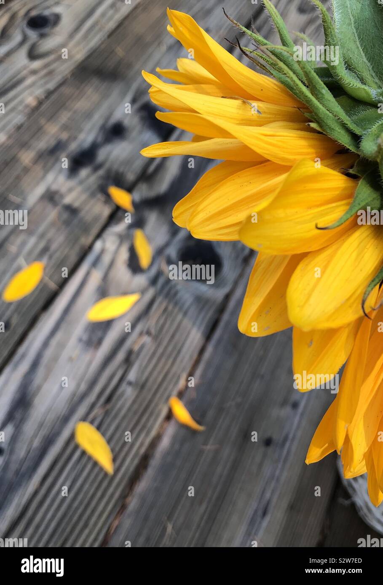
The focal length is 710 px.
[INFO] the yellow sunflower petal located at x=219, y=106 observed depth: 306 millimeters
